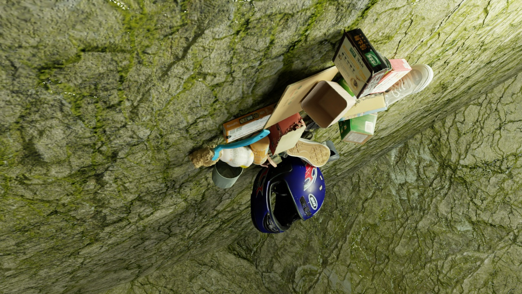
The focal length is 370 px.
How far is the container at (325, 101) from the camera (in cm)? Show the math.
Edges: (342, 87), (312, 119)
Physical size ≈ 10.9 cm
Apparent size = √((342 − 312)² + (119 − 87)²) = 44 px
Distance from the camera = focal length × physical size ÷ apparent size = 370 × 10.9 ÷ 44 = 91.7 cm
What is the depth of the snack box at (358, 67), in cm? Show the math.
Edges: (340, 41), (377, 84)
Physical size ≈ 12.2 cm
Apparent size = √((377 − 340)² + (84 − 41)²) = 57 px
Distance from the camera = focal length × physical size ÷ apparent size = 370 × 12.2 ÷ 57 = 79.2 cm
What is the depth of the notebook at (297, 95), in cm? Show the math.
Edges: (322, 71), (265, 128)
Physical size ≈ 19.6 cm
Apparent size = √((322 − 265)² + (128 − 71)²) = 81 px
Distance from the camera = focal length × physical size ÷ apparent size = 370 × 19.6 ÷ 81 = 89.5 cm
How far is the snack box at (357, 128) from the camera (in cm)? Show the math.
Edges: (338, 124), (375, 124)
Physical size ≈ 12.3 cm
Apparent size = 375 − 338 = 37 px
Distance from the camera = focal length × physical size ÷ apparent size = 370 × 12.3 ÷ 37 = 123.0 cm
